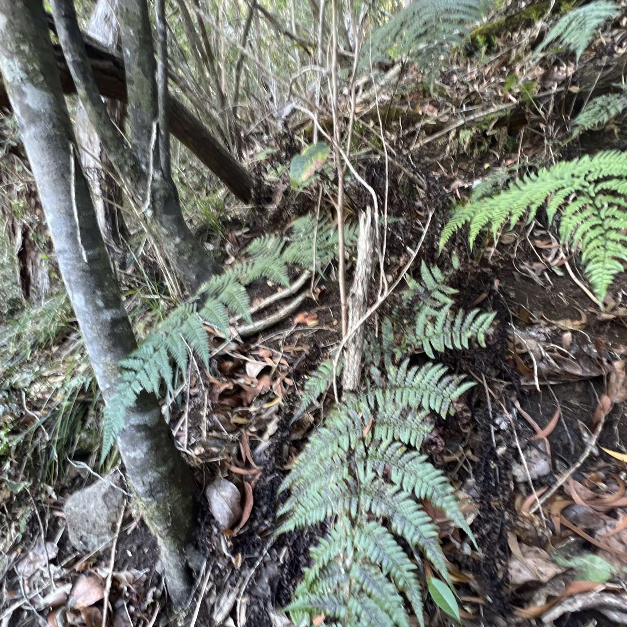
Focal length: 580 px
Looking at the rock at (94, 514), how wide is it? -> 0.12 metres
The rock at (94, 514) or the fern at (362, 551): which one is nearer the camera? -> the fern
